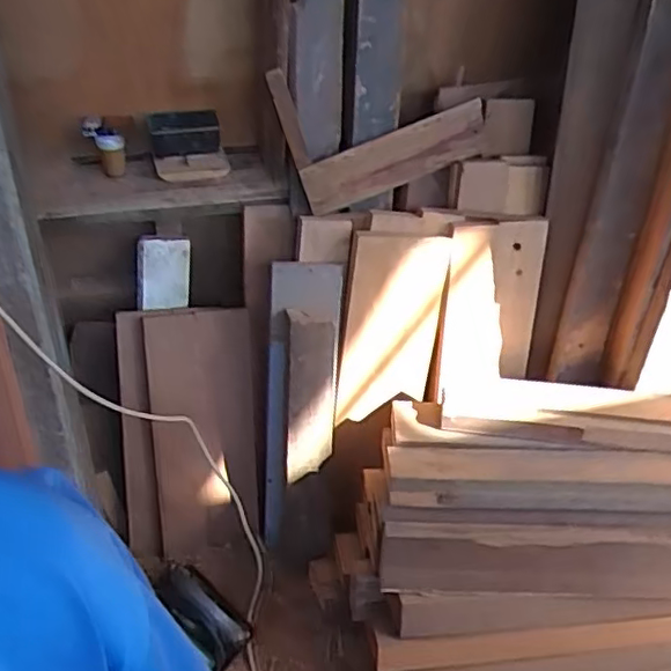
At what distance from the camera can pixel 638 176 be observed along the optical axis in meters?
1.355

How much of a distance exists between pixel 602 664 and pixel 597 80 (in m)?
1.122

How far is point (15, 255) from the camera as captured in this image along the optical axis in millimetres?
1061

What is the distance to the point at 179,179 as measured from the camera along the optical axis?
1325mm

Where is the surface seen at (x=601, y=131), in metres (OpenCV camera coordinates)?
(0.531, -0.408, 1.376)

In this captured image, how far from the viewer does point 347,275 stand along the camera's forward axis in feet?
4.464

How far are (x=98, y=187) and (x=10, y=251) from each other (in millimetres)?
317

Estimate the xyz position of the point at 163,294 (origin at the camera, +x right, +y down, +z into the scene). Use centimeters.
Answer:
(-36.0, -8.6, 144.4)

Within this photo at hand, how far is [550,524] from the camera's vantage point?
122.9cm

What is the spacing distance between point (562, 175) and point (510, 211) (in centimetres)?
12.7

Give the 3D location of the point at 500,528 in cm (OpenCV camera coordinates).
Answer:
(29.4, 34.3, 122.7)

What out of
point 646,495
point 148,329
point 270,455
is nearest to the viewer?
point 646,495

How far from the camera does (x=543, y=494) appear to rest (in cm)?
123.0

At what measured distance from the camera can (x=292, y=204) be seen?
139.4 centimetres

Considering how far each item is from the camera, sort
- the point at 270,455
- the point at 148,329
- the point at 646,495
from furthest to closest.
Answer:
the point at 270,455
the point at 148,329
the point at 646,495

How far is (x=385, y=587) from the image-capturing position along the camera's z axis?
1266 millimetres

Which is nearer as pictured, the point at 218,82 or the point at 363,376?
the point at 218,82

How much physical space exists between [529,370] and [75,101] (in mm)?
1063

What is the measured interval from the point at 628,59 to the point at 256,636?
4.501ft

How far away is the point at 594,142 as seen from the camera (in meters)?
1.389

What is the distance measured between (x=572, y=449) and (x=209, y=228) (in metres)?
0.849

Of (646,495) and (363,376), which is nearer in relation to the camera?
(646,495)

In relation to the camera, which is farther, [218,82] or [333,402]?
[333,402]
